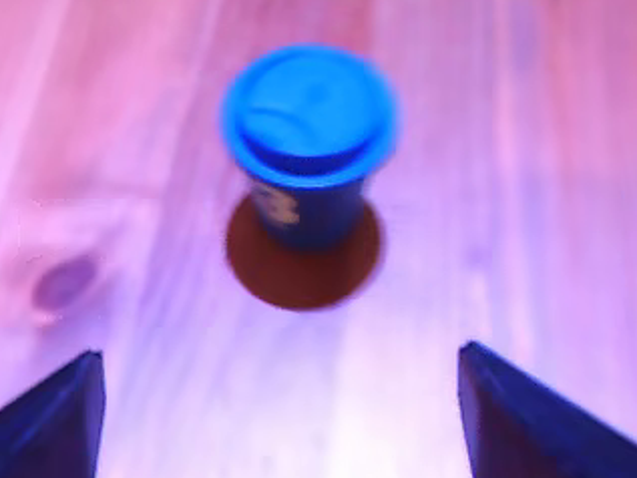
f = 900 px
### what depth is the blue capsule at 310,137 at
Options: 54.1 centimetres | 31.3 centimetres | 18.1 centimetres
18.1 centimetres

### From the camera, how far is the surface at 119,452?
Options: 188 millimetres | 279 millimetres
188 millimetres

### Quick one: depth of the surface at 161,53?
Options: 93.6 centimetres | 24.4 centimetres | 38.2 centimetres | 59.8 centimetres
24.4 centimetres

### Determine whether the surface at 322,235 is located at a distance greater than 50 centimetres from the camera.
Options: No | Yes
No

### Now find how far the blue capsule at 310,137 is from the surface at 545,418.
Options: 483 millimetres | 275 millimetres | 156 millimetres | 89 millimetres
89 millimetres

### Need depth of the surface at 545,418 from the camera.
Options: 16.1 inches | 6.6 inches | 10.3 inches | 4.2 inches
4.2 inches

